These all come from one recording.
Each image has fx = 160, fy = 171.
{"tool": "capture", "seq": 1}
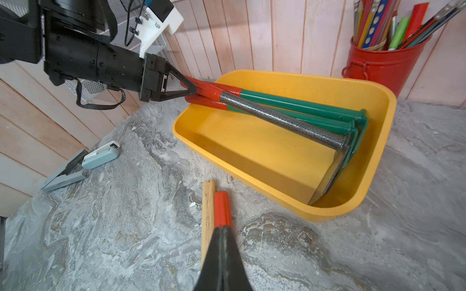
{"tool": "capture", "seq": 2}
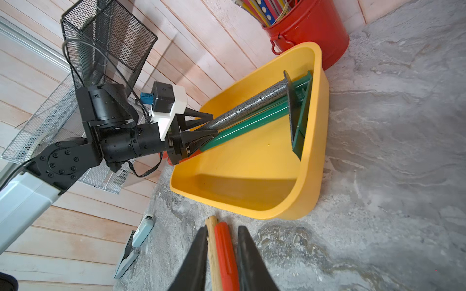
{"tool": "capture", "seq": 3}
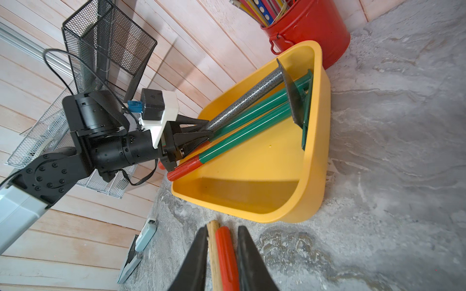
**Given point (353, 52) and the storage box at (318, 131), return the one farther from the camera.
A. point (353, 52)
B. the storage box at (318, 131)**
A

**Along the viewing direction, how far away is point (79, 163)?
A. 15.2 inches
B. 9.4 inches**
B

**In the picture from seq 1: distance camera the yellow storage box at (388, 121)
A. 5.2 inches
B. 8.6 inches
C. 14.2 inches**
B

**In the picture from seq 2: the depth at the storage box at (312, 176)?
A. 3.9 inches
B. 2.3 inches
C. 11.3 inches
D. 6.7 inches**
D

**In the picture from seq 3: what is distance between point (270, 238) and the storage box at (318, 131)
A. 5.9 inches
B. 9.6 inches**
A

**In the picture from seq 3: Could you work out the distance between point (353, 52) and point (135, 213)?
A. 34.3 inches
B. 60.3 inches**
A

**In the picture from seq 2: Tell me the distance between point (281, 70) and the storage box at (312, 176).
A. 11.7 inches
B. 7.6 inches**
B

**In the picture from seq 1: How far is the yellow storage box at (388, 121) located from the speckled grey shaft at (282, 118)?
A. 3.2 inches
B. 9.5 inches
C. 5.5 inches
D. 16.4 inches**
C

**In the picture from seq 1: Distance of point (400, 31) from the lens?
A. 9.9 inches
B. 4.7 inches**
A

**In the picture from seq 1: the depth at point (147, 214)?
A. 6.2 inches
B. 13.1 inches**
B

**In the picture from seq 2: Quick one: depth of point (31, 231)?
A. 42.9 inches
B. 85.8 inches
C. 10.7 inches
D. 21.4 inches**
D

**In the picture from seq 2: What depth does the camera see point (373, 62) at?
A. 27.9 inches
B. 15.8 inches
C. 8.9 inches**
C

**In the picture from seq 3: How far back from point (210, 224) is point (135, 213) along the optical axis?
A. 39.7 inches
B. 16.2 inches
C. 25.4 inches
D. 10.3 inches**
B

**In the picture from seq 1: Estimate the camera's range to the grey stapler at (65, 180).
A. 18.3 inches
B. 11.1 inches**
A

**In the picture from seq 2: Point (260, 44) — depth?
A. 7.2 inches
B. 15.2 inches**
B

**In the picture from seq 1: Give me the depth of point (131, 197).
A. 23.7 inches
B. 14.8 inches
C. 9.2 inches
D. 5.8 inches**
B

